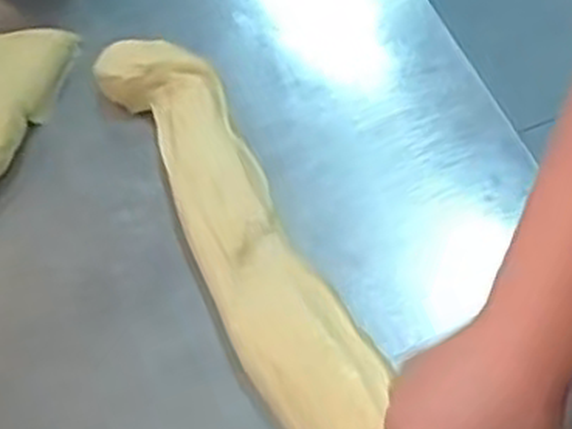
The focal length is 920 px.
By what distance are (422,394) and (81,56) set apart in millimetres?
454

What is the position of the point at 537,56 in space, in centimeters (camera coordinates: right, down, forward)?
(56.1, -35.3, 201.3)

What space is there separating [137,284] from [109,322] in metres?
0.034

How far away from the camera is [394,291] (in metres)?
0.639

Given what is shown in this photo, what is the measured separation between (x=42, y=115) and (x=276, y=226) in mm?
217

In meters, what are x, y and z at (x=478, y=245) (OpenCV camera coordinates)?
(0.139, 0.022, 0.650)

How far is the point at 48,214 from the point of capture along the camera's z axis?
68.2cm

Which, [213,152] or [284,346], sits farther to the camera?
[213,152]

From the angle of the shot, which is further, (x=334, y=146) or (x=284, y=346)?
(x=334, y=146)

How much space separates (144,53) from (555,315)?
0.417 m

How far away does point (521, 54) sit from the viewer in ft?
6.619

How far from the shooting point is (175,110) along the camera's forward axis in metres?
0.700

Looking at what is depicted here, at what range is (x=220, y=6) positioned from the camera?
0.780 metres

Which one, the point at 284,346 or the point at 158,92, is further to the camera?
the point at 158,92

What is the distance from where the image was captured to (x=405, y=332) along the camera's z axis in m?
0.623

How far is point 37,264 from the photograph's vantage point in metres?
0.663

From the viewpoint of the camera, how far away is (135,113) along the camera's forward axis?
2.395 feet

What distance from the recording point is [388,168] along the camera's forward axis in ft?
2.292

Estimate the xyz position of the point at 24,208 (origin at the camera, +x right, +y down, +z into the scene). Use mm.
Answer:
(-186, -4, 684)

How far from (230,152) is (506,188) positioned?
0.205 metres

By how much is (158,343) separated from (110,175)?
14.2 centimetres
